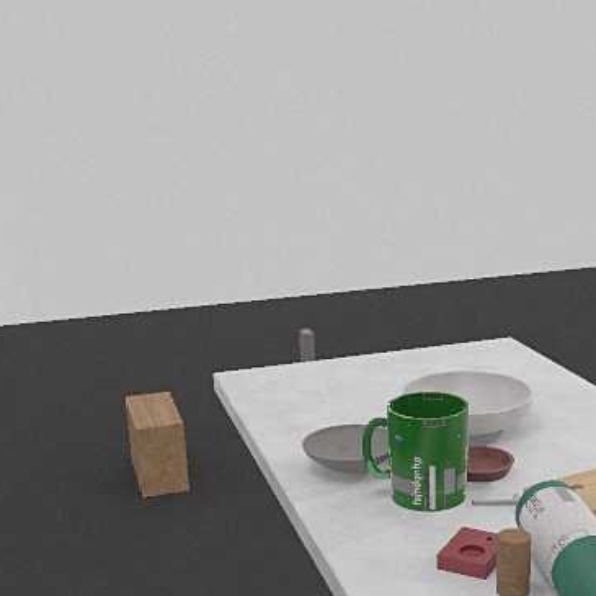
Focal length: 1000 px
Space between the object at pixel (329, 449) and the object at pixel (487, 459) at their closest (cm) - 5.6 centimeters
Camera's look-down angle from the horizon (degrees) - 13°
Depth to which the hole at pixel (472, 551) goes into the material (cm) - 0.6 centimeters
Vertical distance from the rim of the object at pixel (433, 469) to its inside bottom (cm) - 10.5 centimeters
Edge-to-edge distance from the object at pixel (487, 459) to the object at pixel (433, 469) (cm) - 0.7 centimeters
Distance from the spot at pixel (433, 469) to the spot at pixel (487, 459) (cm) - 15.7 centimeters
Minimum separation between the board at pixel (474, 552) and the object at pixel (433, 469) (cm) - 7.1 centimeters
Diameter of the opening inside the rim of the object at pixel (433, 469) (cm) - 8.3 centimeters
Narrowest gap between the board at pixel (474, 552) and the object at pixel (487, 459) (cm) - 13.7 centimeters
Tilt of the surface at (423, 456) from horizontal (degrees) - 89°
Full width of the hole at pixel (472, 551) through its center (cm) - 2.5 centimeters
